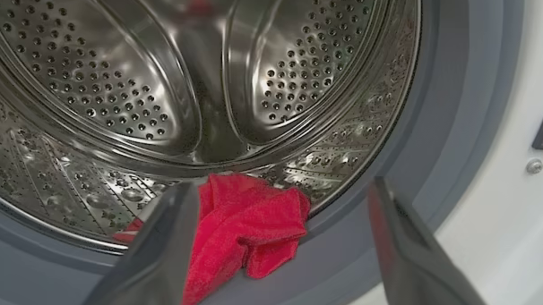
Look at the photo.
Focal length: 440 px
Which object, the steel drum at <82, 55> or the clothes at <249, 225>, has more distance to the camera? Reply in plain English.
Of the steel drum at <82, 55> and the clothes at <249, 225>, the camera is farther from the steel drum.
Which one is less deep in the scene, point <7, 54> or point <237, 154>? Reply in plain English.
Of point <7, 54> and point <237, 154>, the camera is closer to point <7, 54>.
How far apart are the clothes at <249, 225> and the steel drum at <82, 55> in real space, point to point? Reply in plain English.
Going straight from the clothes at <249, 225> to the steel drum at <82, 55> covers 380 mm.
Camera-to-point <276, 139> range? Reply in plain English.
Point <276, 139> has a depth from the camera of 616 mm.
